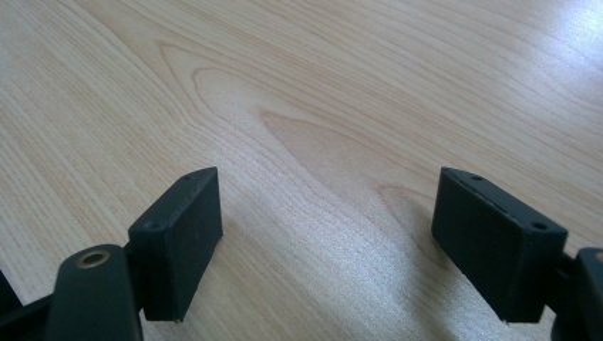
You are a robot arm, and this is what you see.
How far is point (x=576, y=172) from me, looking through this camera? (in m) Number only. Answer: 0.114
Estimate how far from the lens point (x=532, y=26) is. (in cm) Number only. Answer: 15.9
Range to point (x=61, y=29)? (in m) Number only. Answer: 0.159
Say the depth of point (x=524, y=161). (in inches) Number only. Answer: 4.6
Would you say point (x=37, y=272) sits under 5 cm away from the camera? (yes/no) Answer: no
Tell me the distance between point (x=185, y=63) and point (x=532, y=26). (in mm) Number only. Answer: 177
